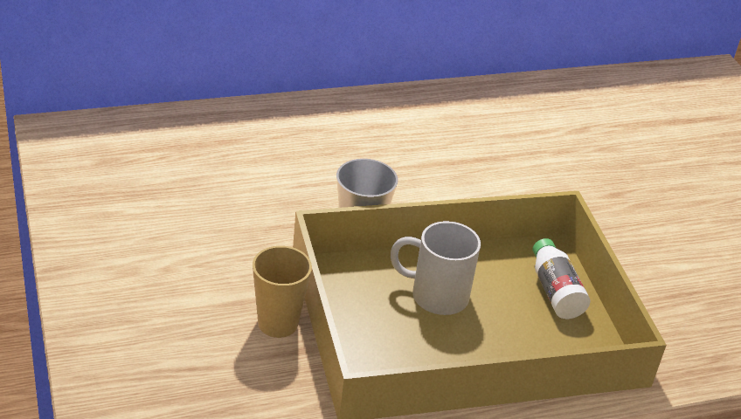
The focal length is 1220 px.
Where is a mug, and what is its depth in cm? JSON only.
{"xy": [439, 273], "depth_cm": 154.1}
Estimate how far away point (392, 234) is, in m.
1.660
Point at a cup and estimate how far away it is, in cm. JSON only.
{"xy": [280, 298], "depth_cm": 147.2}
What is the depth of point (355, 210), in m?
1.617
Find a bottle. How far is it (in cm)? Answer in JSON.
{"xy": [560, 280], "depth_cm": 159.0}
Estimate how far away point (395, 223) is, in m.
1.648
